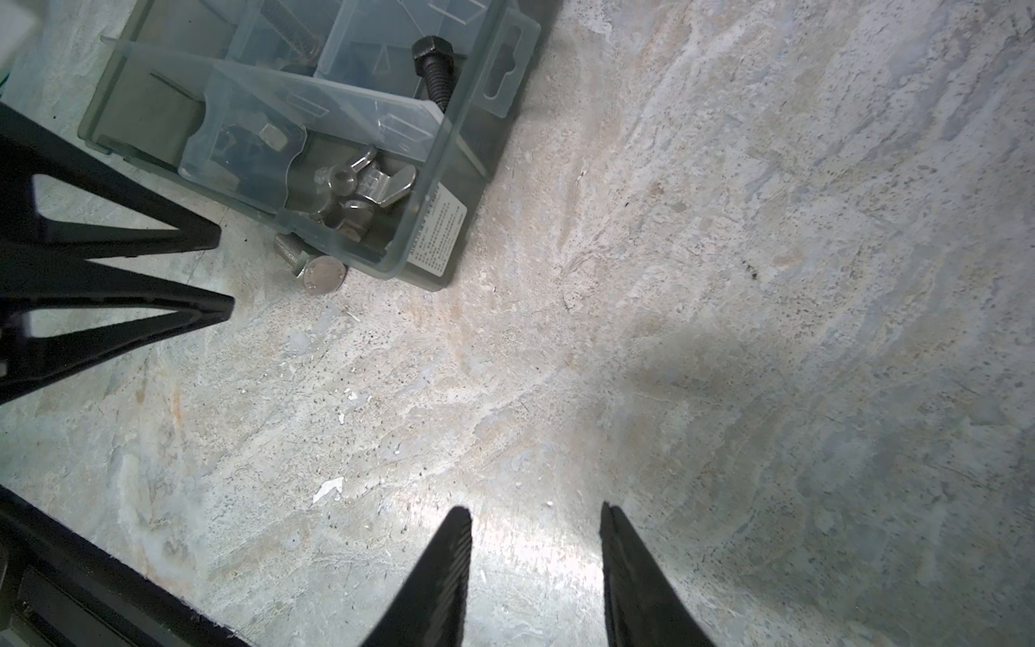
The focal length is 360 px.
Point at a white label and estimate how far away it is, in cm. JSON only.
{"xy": [440, 227], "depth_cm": 16.6}
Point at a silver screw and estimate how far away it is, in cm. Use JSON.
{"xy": [318, 268], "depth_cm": 20.0}
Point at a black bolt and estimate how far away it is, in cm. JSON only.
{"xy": [433, 50], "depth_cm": 19.4}
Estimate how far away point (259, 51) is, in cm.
20.3
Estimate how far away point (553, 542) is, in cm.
15.5
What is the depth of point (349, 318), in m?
0.211
